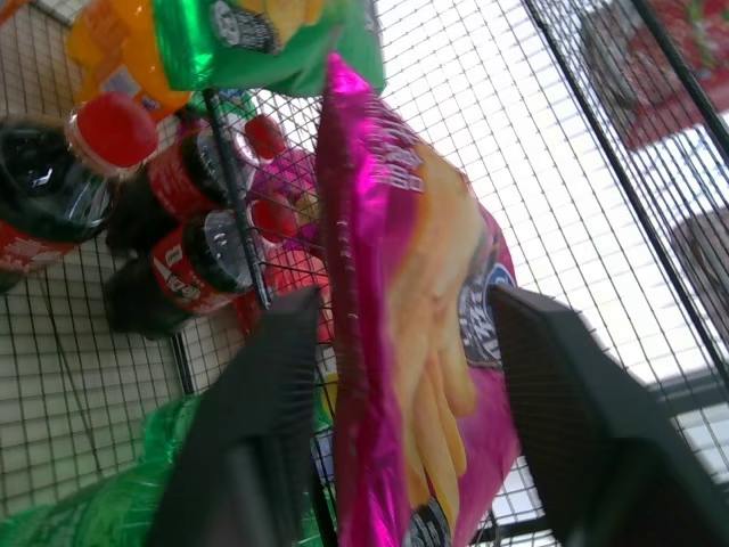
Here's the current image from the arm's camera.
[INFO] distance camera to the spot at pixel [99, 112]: 197mm
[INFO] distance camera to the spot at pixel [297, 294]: 101mm
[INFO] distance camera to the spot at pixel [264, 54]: 163mm
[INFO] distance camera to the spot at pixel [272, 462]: 65mm
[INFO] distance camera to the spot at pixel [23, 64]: 355mm
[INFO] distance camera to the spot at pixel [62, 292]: 307mm
